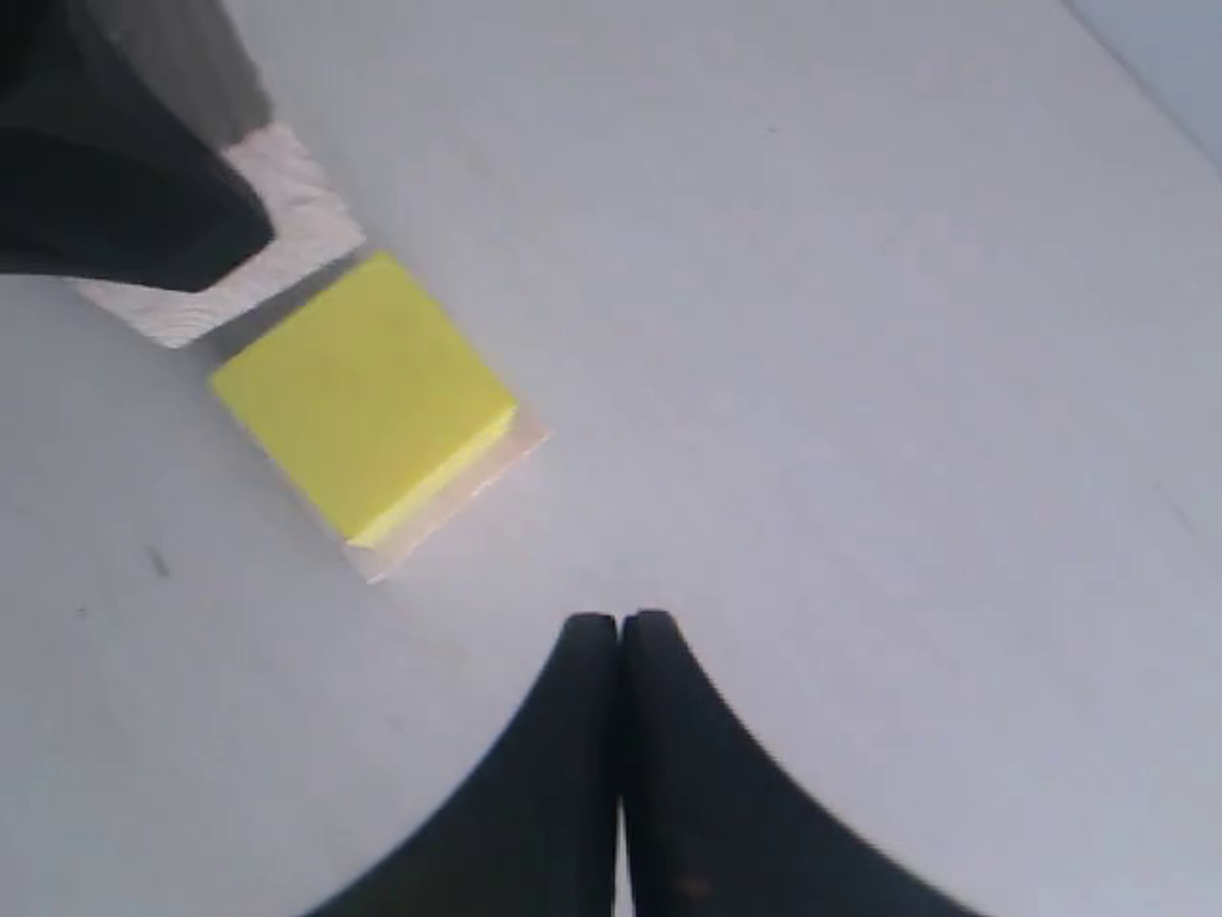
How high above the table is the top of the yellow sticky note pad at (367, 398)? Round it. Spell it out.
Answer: Fourteen centimetres
